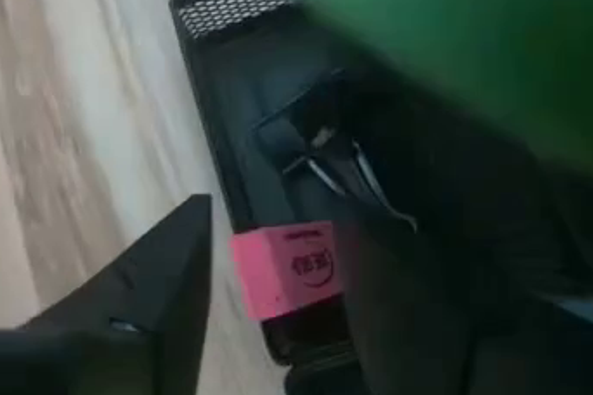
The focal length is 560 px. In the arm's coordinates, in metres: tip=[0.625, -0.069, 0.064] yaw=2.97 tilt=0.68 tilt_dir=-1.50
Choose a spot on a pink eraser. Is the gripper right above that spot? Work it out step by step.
Pink eraser: pixel (293, 271)
Going straight down, the gripper lands at: (287, 232)
Error right in the picture ≈ 0.002 m
Error up in the picture ≈ -0.009 m
Picture right, in the arm's axes = (cos(yaw), sin(yaw)) = (cos(2.97), sin(2.97)) = (-0.985, 0.171)
Picture up, in the arm's axes = (-sin(yaw), cos(yaw)) = (-0.171, -0.985)
Move = error right × picture right + error up × picture up = 0.002 × (-0.985, 0.171) + (-0.009) × (-0.171, -0.985) = (0.000, 0.009) m
Target = tip + move = (0.625, -0.069) + (0.000, 0.009) = (0.625, -0.060) m
Distance to move = √(0.000² + 0.009²) = 0.009 m
Lined up (within 0.02 m)? 0.009 < 0.02, so yes
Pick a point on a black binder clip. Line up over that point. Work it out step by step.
Black binder clip: pixel (333, 158)
Going straight down, the gripper lands at: (287, 232)
Error right in the picture ≈ 0.013 m
Error up in the picture ≈ 0.025 m
Picture right, in the arm's axes = (cos(yaw), sin(yaw)) = (cos(2.97), sin(2.97)) = (-0.985, 0.171)
Picture up, in the arm's axes = (-sin(yaw), cos(yaw)) = (-0.171, -0.985)
Move = error right × picture right + error up × picture up = 0.013 × (-0.985, 0.171) + 0.025 × (-0.171, -0.985) = (-0.017, -0.022) m
Target = tip + move = (0.625, -0.069) + (-0.017, -0.022) = (0.608, -0.091) m
Distance to move = √((-0.017)² + (-0.022)²) = 0.028 m
Lined up before moving (within 0.02 m)? 0.028 ≥ 0.02, so no
